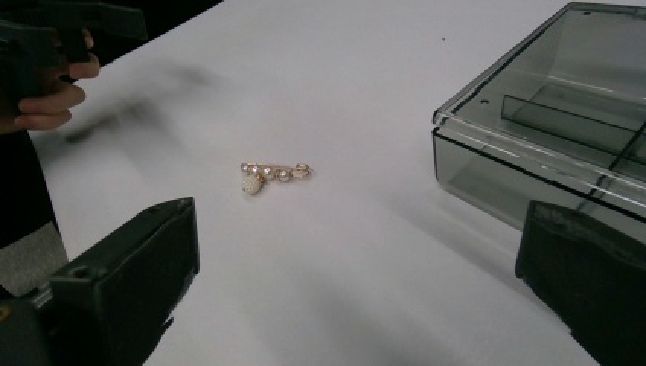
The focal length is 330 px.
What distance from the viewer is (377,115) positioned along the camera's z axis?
241 mm

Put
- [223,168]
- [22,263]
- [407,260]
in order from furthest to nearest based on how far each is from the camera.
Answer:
1. [22,263]
2. [223,168]
3. [407,260]

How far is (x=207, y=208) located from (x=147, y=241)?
16.6cm

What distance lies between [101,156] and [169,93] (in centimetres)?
9.8

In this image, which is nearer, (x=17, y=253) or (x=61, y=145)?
(x=61, y=145)

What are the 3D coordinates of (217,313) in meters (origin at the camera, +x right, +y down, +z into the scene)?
(-0.055, 0.068, 0.171)

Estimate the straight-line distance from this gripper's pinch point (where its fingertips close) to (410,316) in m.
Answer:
0.068

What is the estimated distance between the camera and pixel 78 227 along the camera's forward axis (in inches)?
9.85

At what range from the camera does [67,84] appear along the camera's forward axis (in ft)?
1.013

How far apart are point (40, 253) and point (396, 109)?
166.1cm

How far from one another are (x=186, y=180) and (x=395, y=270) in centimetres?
17.2

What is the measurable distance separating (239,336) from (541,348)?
0.421ft

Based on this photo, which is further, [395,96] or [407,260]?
[395,96]

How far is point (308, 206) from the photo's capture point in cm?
20.2

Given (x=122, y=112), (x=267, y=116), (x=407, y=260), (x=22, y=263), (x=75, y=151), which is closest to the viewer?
(x=407, y=260)

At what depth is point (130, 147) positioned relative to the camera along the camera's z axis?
30.9 centimetres

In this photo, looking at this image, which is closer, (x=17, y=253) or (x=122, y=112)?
(x=122, y=112)

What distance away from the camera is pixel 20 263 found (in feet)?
4.353

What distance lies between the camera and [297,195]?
210mm

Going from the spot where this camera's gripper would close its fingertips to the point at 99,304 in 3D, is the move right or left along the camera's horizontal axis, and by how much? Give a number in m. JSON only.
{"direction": "left", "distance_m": 0.044}

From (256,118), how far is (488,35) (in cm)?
20.3

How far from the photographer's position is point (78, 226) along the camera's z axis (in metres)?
0.252

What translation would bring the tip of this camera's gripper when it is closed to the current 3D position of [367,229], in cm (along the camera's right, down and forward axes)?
(1.6, 1.9, 6.7)

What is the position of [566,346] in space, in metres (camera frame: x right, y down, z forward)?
(0.091, 0.061, 0.122)

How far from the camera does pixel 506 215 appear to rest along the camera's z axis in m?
0.158

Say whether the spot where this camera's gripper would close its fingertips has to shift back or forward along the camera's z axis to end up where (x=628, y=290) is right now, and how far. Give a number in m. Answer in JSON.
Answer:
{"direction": "back", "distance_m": 0.052}

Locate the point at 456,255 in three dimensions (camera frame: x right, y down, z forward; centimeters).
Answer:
(6.3, 3.4, 15.7)
